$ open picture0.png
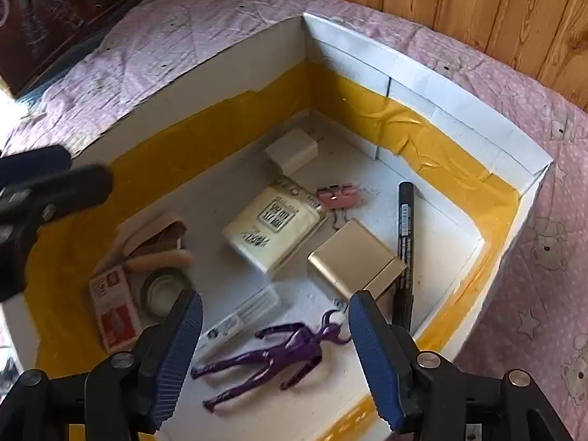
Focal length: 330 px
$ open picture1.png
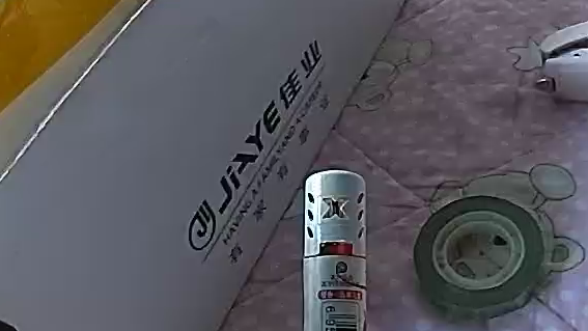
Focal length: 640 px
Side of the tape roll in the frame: right.
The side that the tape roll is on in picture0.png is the left.
